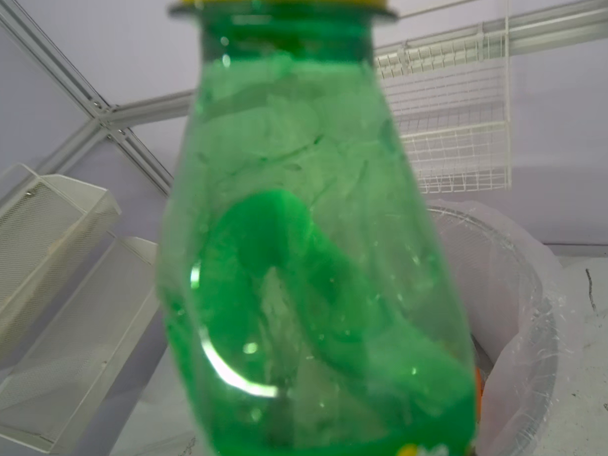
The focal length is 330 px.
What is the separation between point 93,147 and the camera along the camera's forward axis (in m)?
0.73

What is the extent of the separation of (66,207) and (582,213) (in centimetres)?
88.6

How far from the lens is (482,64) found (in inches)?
14.98

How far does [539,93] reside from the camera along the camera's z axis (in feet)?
1.27

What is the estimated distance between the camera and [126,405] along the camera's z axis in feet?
2.61

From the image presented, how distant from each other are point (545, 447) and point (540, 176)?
35.6cm

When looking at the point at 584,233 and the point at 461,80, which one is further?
the point at 584,233

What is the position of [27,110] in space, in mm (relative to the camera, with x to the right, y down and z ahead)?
(-476, -196, 642)

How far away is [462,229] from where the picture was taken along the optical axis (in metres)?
0.36

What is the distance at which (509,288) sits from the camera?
32.2 centimetres

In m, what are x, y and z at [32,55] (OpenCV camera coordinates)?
(-0.470, -0.287, 0.636)

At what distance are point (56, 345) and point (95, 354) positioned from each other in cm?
6.1

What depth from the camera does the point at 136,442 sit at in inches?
28.33

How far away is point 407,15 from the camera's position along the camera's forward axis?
0.37 metres

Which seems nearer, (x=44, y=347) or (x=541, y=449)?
(x=541, y=449)

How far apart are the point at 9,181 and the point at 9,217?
0.06 metres

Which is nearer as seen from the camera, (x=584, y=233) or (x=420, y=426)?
(x=420, y=426)

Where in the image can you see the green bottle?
(315, 274)
